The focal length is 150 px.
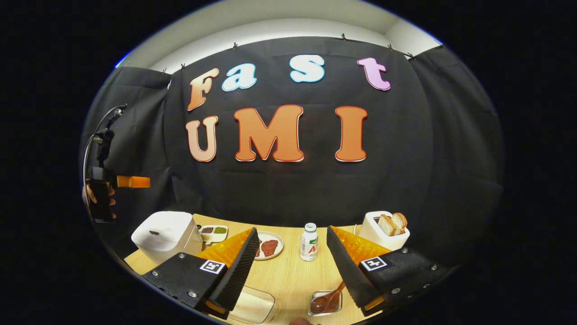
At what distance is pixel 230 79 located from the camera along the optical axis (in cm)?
67.1

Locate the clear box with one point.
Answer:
(252, 307)

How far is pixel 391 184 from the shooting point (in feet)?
2.110

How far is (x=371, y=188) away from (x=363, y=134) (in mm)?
322

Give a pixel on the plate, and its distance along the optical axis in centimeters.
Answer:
[277,252], 47.8 centimeters

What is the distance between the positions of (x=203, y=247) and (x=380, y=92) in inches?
50.02

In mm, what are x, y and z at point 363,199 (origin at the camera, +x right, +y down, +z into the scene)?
(396, 205, 687)

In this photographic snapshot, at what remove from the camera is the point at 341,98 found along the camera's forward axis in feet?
2.061

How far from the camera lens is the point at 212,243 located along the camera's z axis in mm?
527

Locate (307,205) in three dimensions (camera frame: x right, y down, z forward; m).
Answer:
(0.096, 0.240, 0.745)

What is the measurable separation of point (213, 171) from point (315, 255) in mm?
755

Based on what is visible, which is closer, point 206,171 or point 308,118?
point 308,118

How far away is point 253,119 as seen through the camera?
708 millimetres

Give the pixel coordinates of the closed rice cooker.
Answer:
(167, 234)

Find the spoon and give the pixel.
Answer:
(328, 301)

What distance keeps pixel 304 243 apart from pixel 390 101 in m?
0.882

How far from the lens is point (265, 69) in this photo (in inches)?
25.78

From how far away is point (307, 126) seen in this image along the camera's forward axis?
678 mm

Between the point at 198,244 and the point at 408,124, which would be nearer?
the point at 198,244

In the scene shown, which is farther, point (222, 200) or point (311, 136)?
point (222, 200)

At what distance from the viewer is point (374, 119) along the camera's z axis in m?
0.616
